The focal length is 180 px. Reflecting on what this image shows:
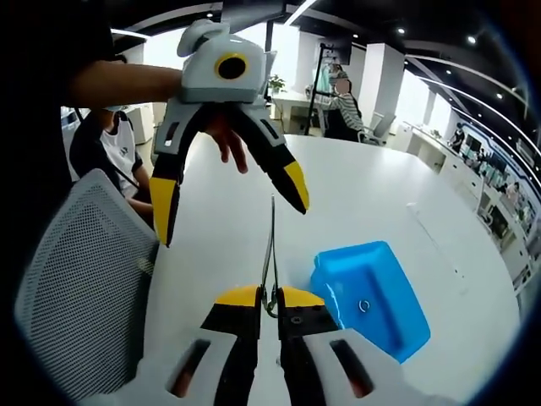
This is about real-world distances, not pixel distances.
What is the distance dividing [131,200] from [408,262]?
2.821ft

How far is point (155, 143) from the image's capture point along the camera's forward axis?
116 mm

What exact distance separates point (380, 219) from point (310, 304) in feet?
1.103

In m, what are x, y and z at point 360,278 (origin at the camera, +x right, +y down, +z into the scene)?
(0.132, 0.107, 0.228)

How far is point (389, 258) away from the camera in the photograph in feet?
0.681

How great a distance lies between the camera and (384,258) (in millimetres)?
216

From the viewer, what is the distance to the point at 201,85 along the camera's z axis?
11.6cm

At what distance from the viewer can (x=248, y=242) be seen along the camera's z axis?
0.270 meters

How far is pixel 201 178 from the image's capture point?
15.48 inches

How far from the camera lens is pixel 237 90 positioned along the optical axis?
0.136 metres

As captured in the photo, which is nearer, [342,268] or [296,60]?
[342,268]

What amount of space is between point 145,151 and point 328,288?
2.976 metres

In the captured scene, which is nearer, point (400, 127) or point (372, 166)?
point (372, 166)

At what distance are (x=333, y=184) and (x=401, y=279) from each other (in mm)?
285

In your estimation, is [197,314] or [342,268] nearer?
[197,314]

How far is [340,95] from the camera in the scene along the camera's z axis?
165.4 cm

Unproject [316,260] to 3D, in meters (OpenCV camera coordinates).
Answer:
(0.052, 0.061, 0.195)
